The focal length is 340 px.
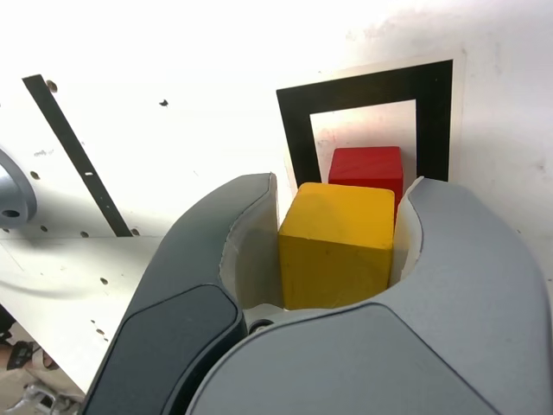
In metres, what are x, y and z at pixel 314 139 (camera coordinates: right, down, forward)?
(0.027, -0.044, 0.218)

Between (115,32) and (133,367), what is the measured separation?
0.716 feet

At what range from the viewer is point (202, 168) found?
0.253 metres

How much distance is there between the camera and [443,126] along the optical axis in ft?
0.635

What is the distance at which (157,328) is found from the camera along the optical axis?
0.067 metres

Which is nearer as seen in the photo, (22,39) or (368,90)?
(368,90)

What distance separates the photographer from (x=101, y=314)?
16.52 inches

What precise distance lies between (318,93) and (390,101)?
4.2 cm

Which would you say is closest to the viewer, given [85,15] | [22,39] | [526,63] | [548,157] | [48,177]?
[526,63]

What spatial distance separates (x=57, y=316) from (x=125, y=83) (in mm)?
377

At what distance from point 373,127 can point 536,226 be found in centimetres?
12.3

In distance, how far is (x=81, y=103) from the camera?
0.813 ft

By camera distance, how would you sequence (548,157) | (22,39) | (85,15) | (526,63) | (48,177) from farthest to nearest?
(48,177) > (22,39) > (85,15) > (548,157) > (526,63)

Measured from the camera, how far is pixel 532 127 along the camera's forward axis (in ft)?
0.598

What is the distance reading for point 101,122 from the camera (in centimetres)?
25.3

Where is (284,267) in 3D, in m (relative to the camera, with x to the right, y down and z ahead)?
(0.004, 0.022, 0.122)

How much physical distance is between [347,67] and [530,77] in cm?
9.2

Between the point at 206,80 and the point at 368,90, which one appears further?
the point at 206,80

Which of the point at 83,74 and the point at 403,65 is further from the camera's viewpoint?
the point at 83,74

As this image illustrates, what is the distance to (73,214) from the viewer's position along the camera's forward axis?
1.058ft

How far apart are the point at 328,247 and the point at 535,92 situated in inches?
5.90

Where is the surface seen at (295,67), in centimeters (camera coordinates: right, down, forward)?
(1.2, -8.2, 19.6)

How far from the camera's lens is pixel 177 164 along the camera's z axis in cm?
25.7
